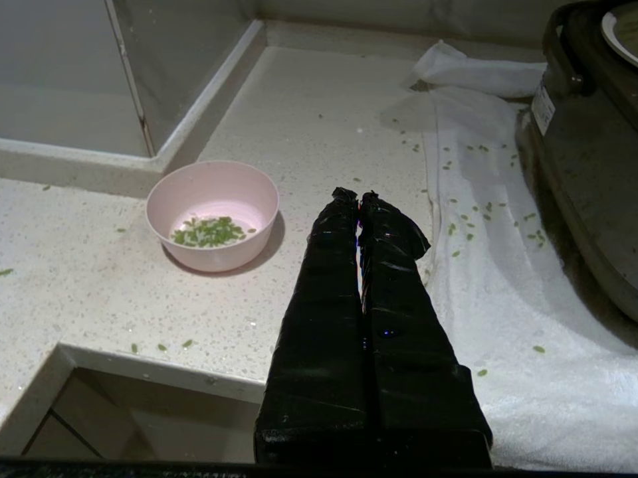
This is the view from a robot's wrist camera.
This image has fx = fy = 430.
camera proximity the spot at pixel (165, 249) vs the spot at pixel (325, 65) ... the spot at pixel (165, 249)
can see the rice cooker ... yes
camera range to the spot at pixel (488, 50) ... 69 centimeters
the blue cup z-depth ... blue cup not visible
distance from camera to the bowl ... 44 centimeters
